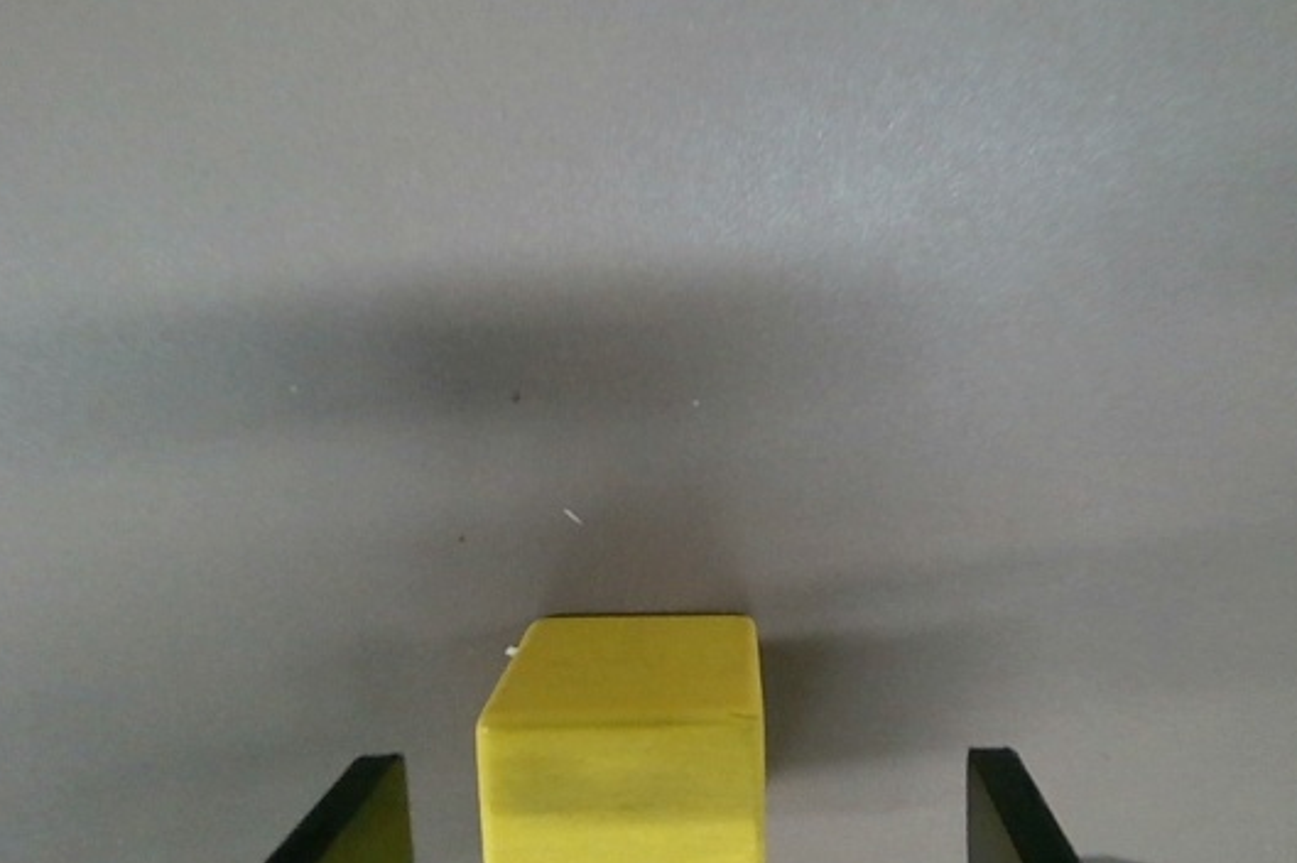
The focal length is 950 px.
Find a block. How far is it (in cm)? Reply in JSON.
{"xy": [623, 756], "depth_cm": 16.4}
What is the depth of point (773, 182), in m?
0.196
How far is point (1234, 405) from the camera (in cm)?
20.6
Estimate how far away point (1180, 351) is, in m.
0.204
